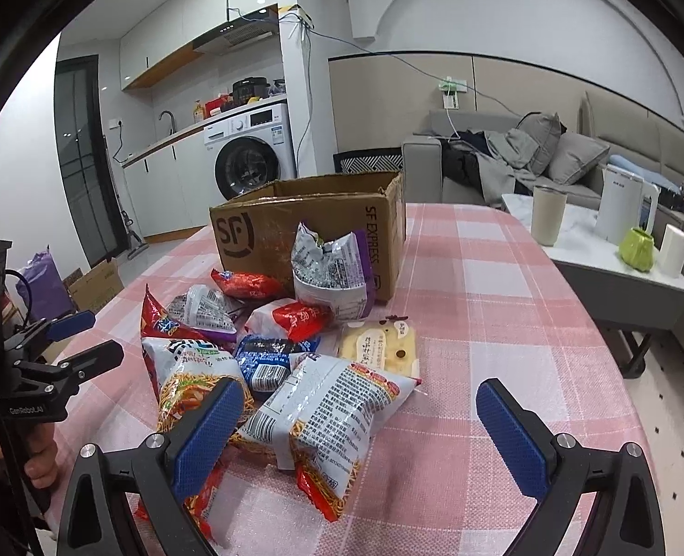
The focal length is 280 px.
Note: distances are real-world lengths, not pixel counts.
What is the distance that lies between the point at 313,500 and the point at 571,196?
178.1 centimetres

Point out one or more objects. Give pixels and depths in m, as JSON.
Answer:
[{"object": "SF cardboard box", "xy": [301, 223], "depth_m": 0.264}]

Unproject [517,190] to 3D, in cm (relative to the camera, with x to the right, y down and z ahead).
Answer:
(94.5, -50.6, 127.9)

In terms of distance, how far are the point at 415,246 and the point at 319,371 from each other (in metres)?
0.311

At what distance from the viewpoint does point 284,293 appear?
11.76 inches

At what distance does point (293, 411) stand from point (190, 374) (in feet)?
0.270

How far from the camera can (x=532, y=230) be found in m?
0.620

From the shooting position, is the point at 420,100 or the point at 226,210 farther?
the point at 420,100

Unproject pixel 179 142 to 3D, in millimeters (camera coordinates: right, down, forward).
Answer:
(-1396, -1183, 1922)

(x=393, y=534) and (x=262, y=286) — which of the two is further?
(x=262, y=286)

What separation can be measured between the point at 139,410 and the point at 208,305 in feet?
0.442

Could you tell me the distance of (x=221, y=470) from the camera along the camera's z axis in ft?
0.505

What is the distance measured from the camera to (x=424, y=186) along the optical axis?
1.541 m

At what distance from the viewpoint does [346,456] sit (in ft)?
0.408

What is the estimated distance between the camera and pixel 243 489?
143mm

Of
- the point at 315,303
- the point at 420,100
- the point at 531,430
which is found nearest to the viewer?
the point at 531,430

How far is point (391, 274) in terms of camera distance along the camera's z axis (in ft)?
0.937

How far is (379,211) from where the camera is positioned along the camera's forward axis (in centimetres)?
25.1
